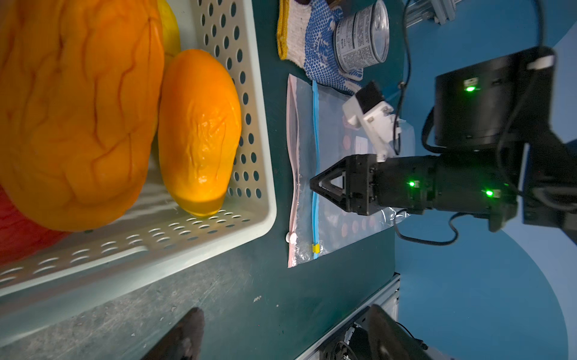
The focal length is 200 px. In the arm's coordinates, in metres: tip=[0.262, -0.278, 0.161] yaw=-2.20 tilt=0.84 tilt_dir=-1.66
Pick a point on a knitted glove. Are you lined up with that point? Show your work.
Knitted glove: pixel (312, 40)
Going straight down, the gripper lands at: (184, 241)
Gap right in the image ≈ 0.173 m
Gap up in the image ≈ 0.241 m
Image right, in the arm's axes = (cos(yaw), sin(yaw)) = (cos(-2.20), sin(-2.20)) = (-0.589, -0.808)
Image up, in the arm's axes = (-sin(yaw), cos(yaw)) = (0.808, -0.589)
Move = gap right * image right + gap up * image up = 0.173 * (-0.589, -0.808) + 0.241 * (0.808, -0.589) = (0.093, -0.282) m
New position = tip + move = (0.262, -0.278) + (0.093, -0.282) = (0.355, -0.560) m
Length of the move = sqrt(0.093^2 + (-0.282)^2) = 0.297 m
Lined up (within 0.02 m)? 0.297 >= 0.02, so no
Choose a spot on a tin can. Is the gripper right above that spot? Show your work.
Tin can: pixel (361, 34)
Going straight down, the gripper lands at: (184, 241)
Gap right in the image ≈ 0.225 m
Gap up in the image ≈ 0.249 m
Image right, in the arm's axes = (cos(yaw), sin(yaw)) = (cos(-2.20), sin(-2.20)) = (-0.589, -0.808)
Image up, in the arm's axes = (-sin(yaw), cos(yaw)) = (0.808, -0.589)
Move = gap right * image right + gap up * image up = 0.225 * (-0.589, -0.808) + 0.249 * (0.808, -0.589) = (0.069, -0.328) m
New position = tip + move = (0.262, -0.278) + (0.069, -0.328) = (0.331, -0.606) m
Length of the move = sqrt(0.069^2 + (-0.328)^2) = 0.335 m
Lined up (within 0.02 m)? 0.335 >= 0.02, so no
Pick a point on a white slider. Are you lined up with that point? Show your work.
White slider: pixel (291, 237)
Going straight down, the gripper lands at: (184, 241)
Gap right in the image ≈ 0.142 m
Gap up in the image ≈ -0.022 m
Image right, in the arm's axes = (cos(yaw), sin(yaw)) = (cos(-2.20), sin(-2.20)) = (-0.589, -0.808)
Image up, in the arm's axes = (-sin(yaw), cos(yaw)) = (0.808, -0.589)
Move = gap right * image right + gap up * image up = 0.142 * (-0.589, -0.808) + (-0.022) * (0.808, -0.589) = (-0.101, -0.102) m
New position = tip + move = (0.262, -0.278) + (-0.101, -0.102) = (0.161, -0.380) m
Length of the move = sqrt((-0.101)^2 + (-0.102)^2) = 0.144 m
Lined up (within 0.02 m)? 0.144 >= 0.02, so no
